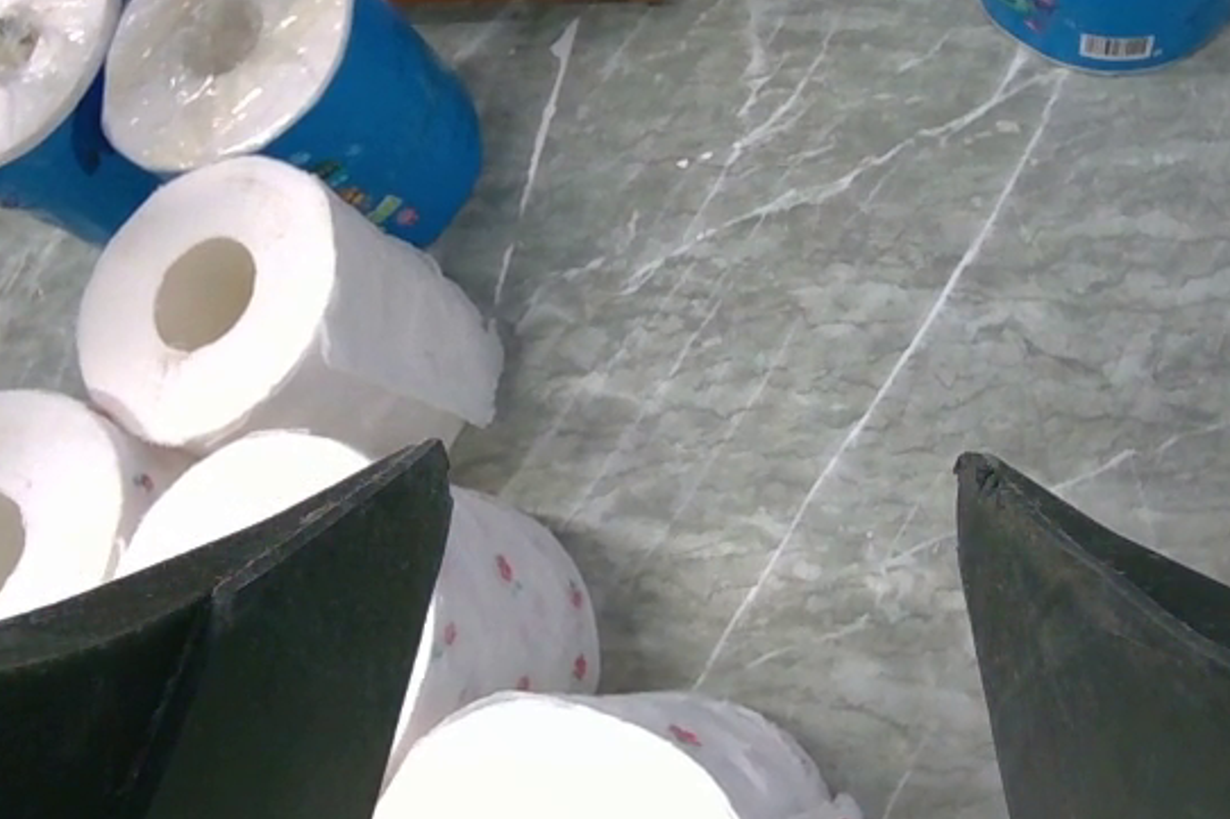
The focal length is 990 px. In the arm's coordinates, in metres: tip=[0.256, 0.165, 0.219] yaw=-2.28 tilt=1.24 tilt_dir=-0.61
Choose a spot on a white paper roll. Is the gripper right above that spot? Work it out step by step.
White paper roll: at (17, 28)
Spot straight below the gripper: (890, 609)
Offset right in the picture ≈ -0.321 m
Offset up in the picture ≈ 0.221 m
Picture right, in the arm's axes = (cos(yaw), sin(yaw)) = (cos(-2.28), sin(-2.28)) = (-0.651, -0.759)
Picture up, in the arm's axes = (-sin(yaw), cos(yaw)) = (0.759, -0.651)
Move = offset right · picture right + offset up · picture up = -0.321 · (-0.651, -0.759) + 0.221 · (0.759, -0.651) = (0.377, 0.100) m
Goal = tip + move = (0.256, 0.165) + (0.377, 0.100) = (0.633, 0.265) m
Length of the move = √(0.377² + 0.100²) = 0.390 m
Lined up (within 0.02 m)? 0.390 ≥ 0.02, so no
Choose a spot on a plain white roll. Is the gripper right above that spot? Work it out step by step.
Plain white roll: at (3, 509)
Spot straight below the gripper: (890, 609)
Offset right in the picture ≈ -0.261 m
Offset up in the picture ≈ 0.023 m
Picture right, in the arm's axes = (cos(yaw), sin(yaw)) = (cos(-2.28), sin(-2.28)) = (-0.651, -0.759)
Picture up, in the arm's axes = (-sin(yaw), cos(yaw)) = (0.759, -0.651)
Move = offset right · picture right + offset up · picture up = -0.261 · (-0.651, -0.759) + 0.023 · (0.759, -0.651) = (0.187, 0.183) m
Goal = tip + move = (0.256, 0.165) + (0.187, 0.183) = (0.443, 0.348) m
Length of the move = √(0.187² + 0.183²) = 0.262 m
Lined up (within 0.02 m)? 0.262 ≥ 0.02, so no
